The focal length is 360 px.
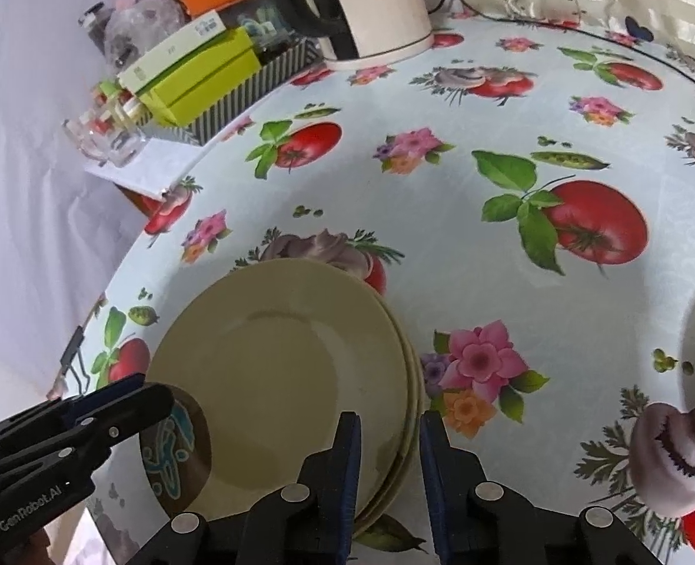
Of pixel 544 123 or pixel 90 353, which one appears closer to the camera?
pixel 544 123

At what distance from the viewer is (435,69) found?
1.088 feet

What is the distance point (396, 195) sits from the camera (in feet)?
0.774

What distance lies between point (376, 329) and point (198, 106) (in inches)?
17.23

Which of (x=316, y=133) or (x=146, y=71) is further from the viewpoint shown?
(x=146, y=71)

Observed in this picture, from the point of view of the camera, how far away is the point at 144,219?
1.017 m

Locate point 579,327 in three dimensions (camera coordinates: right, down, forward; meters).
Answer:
(0.111, 0.019, 0.147)

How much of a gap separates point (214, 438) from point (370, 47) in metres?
0.410

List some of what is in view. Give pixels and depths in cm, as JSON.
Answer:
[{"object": "blue drawing", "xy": [178, 445], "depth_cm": 15.4}]

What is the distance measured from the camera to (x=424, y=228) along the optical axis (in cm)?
21.3

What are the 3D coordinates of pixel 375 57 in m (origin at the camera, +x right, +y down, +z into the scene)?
(0.025, -0.265, 0.367)

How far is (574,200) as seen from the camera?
186 mm

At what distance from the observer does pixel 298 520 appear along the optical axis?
0.066 meters

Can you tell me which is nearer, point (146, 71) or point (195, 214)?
point (195, 214)

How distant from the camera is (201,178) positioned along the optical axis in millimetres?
359

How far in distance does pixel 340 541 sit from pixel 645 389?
150 millimetres

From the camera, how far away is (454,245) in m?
0.198

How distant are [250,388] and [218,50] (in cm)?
44.6
